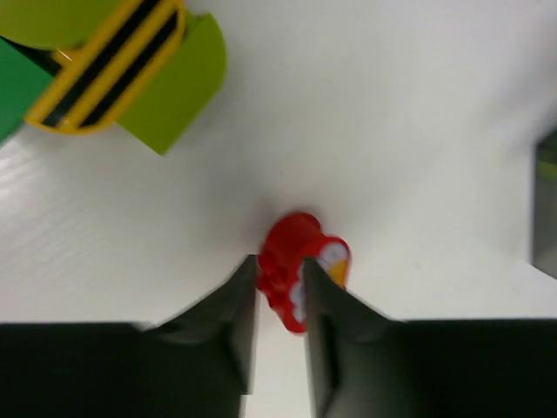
What's the distance from my viewpoint to the red flower-faced brick at (300, 239)? Tell me briefly. 6.9 inches or so.
What is the direct line distance between point (73, 91) and the red flower-faced brick at (300, 239)? Tell me briefly. Best guess: 4.5 inches.
From the camera's point of view, is point (33, 16) or point (325, 51) farther away? Answer in a sentence. Point (325, 51) sits farther back.
how far behind point (341, 200), depth-wise, is point (531, 198)? Tell me briefly. Something like 3.8 inches.
What's the camera depth reading for point (231, 334)? Tell me briefly. About 2.9 inches from the camera.
Estimate how far from the lens point (73, 91) is. Tell me briefly. 4.0 inches from the camera.
Estimate depth: point (343, 333). Tell me briefly. About 2.6 inches from the camera.
